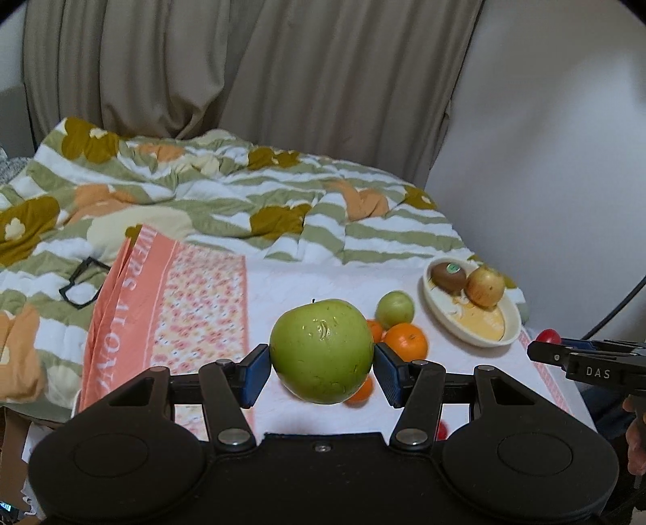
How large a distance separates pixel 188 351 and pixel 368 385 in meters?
0.195

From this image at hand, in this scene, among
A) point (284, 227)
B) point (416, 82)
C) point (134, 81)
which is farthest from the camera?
point (416, 82)

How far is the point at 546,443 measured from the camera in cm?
4.8

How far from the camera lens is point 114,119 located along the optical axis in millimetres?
955

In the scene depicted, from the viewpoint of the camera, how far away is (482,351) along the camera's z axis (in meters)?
0.413

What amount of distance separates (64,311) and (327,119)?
1.334m

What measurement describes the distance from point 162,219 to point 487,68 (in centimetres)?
143.7

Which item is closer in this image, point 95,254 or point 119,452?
point 119,452

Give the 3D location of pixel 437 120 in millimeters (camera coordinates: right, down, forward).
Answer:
(573, -810, 1287)

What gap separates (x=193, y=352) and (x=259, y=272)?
0.157m

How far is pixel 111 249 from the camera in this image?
58.7cm

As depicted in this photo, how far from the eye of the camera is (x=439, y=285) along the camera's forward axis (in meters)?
0.488

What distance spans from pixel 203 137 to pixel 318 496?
4.469 ft

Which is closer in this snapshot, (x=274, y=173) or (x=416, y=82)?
(x=274, y=173)

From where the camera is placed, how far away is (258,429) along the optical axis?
0.260m

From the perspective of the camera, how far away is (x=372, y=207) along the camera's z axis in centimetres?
102.8

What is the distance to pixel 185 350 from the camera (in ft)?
0.984

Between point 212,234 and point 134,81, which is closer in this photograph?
point 212,234

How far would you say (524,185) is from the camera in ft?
2.986

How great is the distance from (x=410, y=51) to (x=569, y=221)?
41.82 inches

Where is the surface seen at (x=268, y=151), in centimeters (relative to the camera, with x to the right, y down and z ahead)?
(-23.3, -55.4, 118.4)

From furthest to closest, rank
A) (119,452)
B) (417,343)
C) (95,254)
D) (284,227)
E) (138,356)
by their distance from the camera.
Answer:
1. (284,227)
2. (95,254)
3. (417,343)
4. (138,356)
5. (119,452)

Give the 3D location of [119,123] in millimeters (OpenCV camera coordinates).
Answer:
(-906, -704, 972)
